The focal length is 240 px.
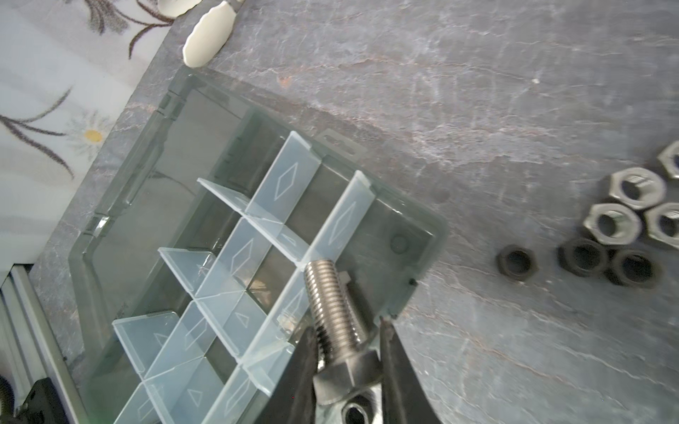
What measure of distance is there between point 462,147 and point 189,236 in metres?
0.260

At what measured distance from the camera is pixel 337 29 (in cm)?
26.9

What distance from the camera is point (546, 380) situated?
0.496 ft

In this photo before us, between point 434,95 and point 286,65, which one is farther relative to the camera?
point 286,65

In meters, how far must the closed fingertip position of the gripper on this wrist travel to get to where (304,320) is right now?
0.121

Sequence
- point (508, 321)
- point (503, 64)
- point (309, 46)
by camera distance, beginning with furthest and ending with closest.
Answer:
point (309, 46)
point (503, 64)
point (508, 321)

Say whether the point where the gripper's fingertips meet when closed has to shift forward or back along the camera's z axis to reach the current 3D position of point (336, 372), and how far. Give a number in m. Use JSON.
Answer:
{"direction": "back", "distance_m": 0.020}

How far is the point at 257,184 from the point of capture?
0.259 meters

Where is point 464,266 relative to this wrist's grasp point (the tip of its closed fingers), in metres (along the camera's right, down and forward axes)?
(0.088, -0.006, 0.085)

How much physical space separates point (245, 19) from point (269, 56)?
0.083 meters

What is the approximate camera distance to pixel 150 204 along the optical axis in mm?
315

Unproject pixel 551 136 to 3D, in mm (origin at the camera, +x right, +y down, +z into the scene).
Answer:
(150, -46, 177)

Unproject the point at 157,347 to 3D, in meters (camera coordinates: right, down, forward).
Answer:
(-0.170, 0.120, 0.213)

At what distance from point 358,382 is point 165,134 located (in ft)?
1.290

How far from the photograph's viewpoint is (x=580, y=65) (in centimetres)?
18.1

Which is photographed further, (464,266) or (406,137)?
(406,137)

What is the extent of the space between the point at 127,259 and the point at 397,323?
34.7cm

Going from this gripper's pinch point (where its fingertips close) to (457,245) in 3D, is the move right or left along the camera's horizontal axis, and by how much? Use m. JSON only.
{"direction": "right", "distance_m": 0.085}

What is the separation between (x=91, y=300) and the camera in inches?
11.67

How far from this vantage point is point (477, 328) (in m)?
0.169

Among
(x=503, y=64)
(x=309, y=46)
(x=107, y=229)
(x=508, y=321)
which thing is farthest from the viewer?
(x=107, y=229)

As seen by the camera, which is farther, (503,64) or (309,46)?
(309,46)

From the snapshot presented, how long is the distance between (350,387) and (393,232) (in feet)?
0.447

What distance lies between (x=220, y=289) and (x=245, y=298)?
0.089 ft

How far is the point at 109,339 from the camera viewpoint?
0.222 meters

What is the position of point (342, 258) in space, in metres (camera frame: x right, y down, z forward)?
(-0.005, 0.045, 0.208)

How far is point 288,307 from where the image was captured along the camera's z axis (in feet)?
0.571
